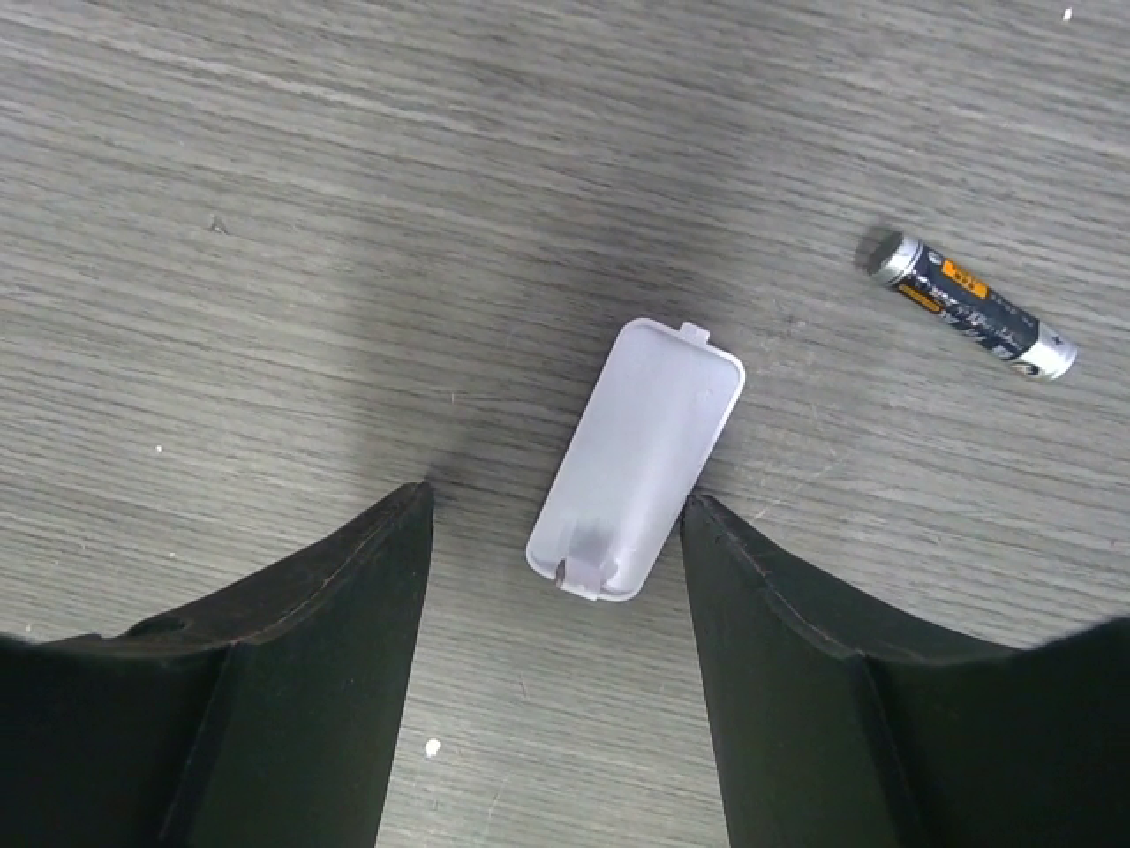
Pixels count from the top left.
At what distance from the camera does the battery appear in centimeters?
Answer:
12.7 centimeters
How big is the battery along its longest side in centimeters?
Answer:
4.3 centimeters
